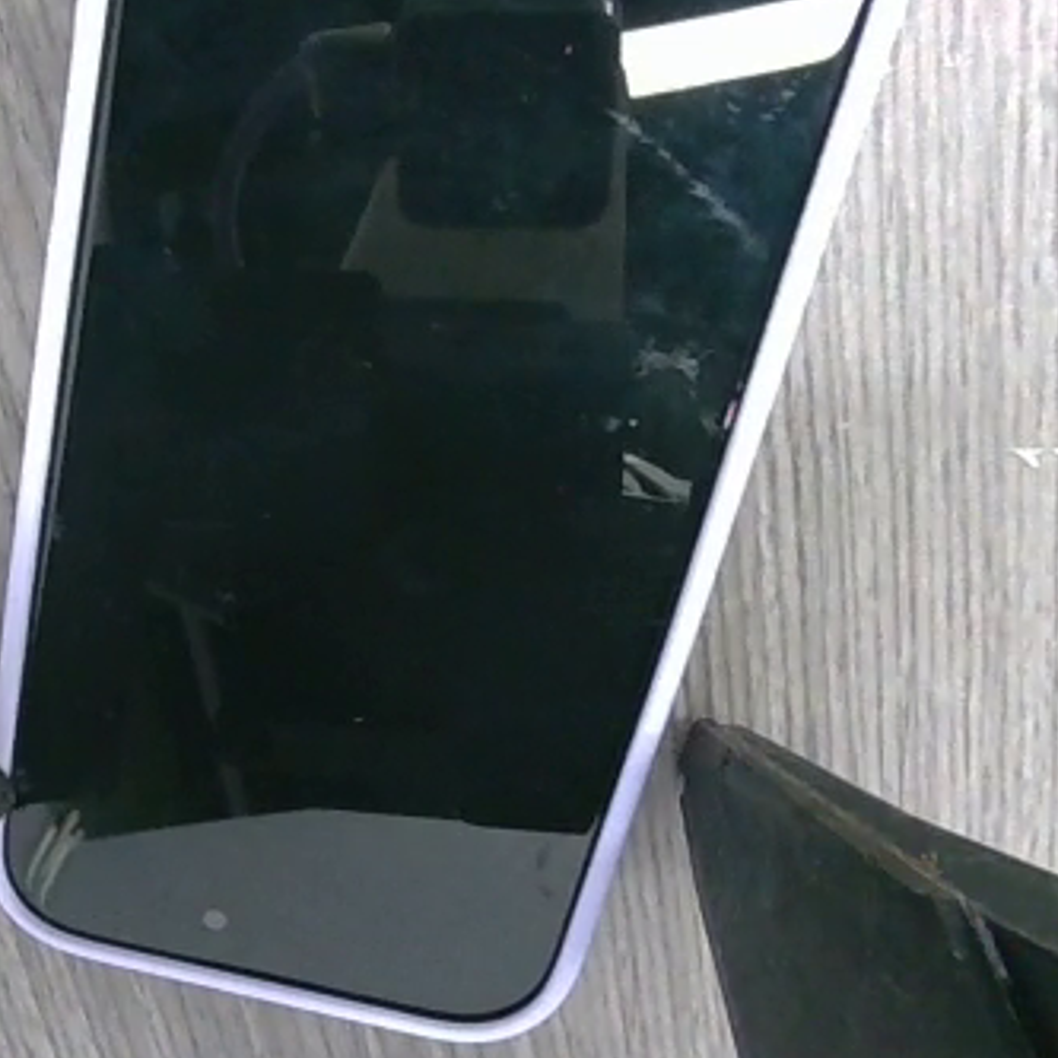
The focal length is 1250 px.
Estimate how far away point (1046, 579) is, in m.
0.142
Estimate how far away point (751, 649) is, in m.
0.148
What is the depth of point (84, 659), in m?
0.146
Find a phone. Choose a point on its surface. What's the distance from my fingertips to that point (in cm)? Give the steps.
Where the fingertips would meet: at (321, 747), depth ≈ 14.9 cm
Phone: at (411, 398), depth ≈ 13.2 cm
Forward = object depth - fingertip depth = 13.2 - 14.9 = -1.7 cm
Right of the fingertips ≈ 1.0 cm
Down from the fingertips ≈ -3.9 cm
Total distance = sqrt(forward^2 + right^2 + down^2) = sqrt((-1.7)^2 + 1.0^2 + (-3.9)^2) = 4.4 cm
